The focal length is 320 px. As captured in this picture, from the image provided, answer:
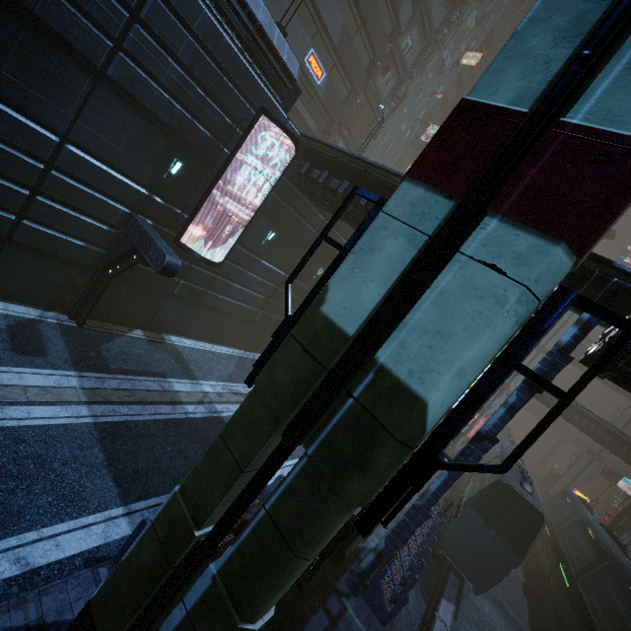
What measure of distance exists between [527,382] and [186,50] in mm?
14712

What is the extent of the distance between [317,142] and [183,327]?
38.0 feet

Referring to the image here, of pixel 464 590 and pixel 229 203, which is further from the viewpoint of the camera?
pixel 464 590

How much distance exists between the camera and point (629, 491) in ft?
110

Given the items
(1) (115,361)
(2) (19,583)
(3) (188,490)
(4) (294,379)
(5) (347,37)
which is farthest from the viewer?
(5) (347,37)

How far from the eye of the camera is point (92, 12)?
336 inches

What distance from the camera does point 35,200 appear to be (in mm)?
10031

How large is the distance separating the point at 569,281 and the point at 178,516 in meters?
10.9

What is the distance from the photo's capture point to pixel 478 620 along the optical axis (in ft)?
48.2

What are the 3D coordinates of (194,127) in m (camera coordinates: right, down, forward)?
(-4.49, -6.98, 11.72)

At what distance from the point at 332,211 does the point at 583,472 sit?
5725cm

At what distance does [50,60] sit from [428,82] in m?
38.8

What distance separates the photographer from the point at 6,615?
203 inches

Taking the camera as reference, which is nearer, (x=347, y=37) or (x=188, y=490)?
(x=188, y=490)

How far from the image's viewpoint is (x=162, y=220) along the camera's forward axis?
1288 centimetres

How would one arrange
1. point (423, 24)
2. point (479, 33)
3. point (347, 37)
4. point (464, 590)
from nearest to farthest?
point (464, 590) < point (347, 37) < point (423, 24) < point (479, 33)

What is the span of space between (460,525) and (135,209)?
65.9 feet

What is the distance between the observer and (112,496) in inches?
308

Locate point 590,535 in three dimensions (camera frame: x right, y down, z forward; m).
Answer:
(18.94, 15.20, 21.77)

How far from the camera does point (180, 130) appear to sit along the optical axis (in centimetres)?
1148

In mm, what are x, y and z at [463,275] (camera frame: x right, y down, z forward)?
(1585, -426, 3369)

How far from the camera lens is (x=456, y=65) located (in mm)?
37094

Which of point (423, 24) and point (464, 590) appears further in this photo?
point (423, 24)
